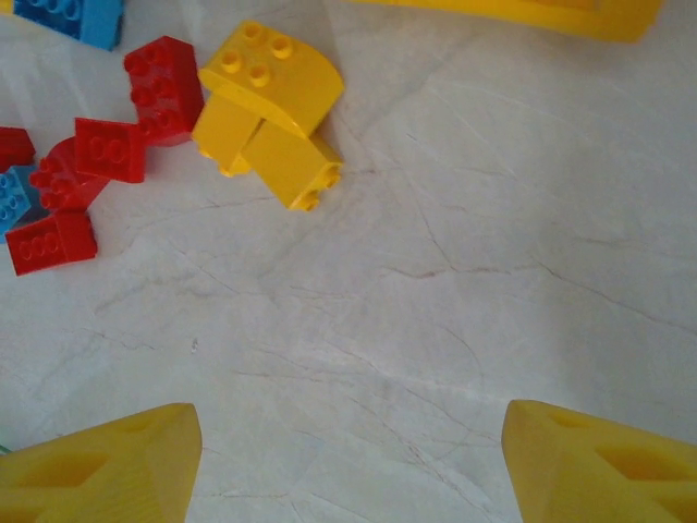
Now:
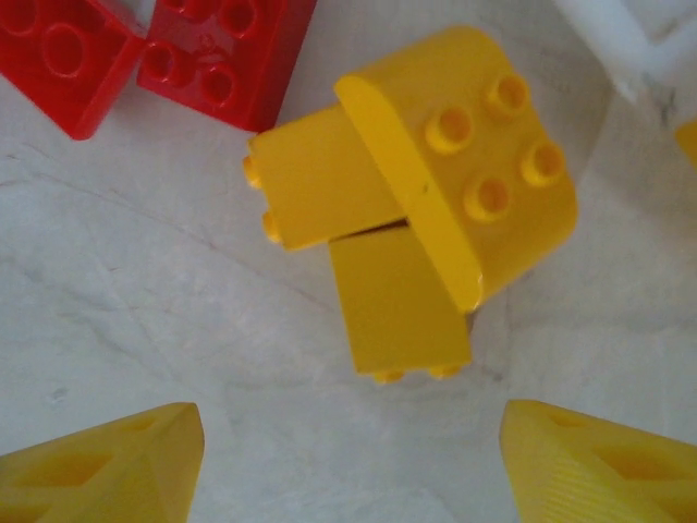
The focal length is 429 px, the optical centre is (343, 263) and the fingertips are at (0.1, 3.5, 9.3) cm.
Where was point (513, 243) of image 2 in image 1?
[286, 86]
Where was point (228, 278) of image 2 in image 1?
[230, 217]
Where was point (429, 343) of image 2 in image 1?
[305, 166]
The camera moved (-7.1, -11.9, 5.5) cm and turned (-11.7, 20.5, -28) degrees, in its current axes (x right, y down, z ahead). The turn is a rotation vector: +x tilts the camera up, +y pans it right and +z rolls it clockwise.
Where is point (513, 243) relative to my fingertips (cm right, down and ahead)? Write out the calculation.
Match in image 1: (286, 86)
Lens distortion: small
With the camera's turn undone = (286, 86) rotated by (11.7, -20.5, 28) degrees = (243, -95)
Disparity in y = -95 - 243 = -338 px
Pixels from centre = -95 - 263 = -358 px
Depth = (focal length * move down - pixels from centre * move ahead) / disparity = (429 * (-11.9) - (-358) * 5.5) / (-338) = (-5105.1 - (-1969)) / (-338) = -3136.1 / (-338) = 9.3 cm
Right of the camera = (x - centre x) * depth / focal length = (513 - 343) * 9.3 / 429 = 3.7 cm
Down from the camera = (y - centre y) * depth / focal length = (243 - 263) * 9.3 / 429 = -0.4 cm
From the fingertips = (right, down, depth) - fingertips = (3.7, -0.4, 9.3) - (0.1, 3.5, 9.3) = (3.6, -3.9, 0.0) cm
Is that point where the fingertips would close? no
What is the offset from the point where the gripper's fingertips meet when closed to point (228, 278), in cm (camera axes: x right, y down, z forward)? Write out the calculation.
Match in image 1: (230, 217)
Lens distortion: small
With the camera's turn undone = (230, 217) rotated by (11.7, -20.5, 28) degrees = (104, 8)
Disparity in y = 8 - 278 = -270 px
Pixels from centre = 8 - 263 = -255 px
Depth = (focal length * move down - pixels from centre * move ahead) / disparity = (429 * (-11.9) - (-255) * 5.5) / (-270) = (-5105.1 - (-1402.5)) / (-270) = -3702.6 / (-270) = 13.7 cm
Right of the camera = (x - centre x) * depth / focal length = (228 - 343) * 13.7 / 429 = -3.7 cm
Down from the camera = (y - centre y) * depth / focal length = (278 - 263) * 13.7 / 429 = 0.5 cm
From the fingertips = (right, down, depth) - fingertips = (-3.7, 0.5, 13.7) - (0.1, 3.5, 9.3) = (-3.8, -3.0, 4.4) cm
Is that point where the fingertips would close? no
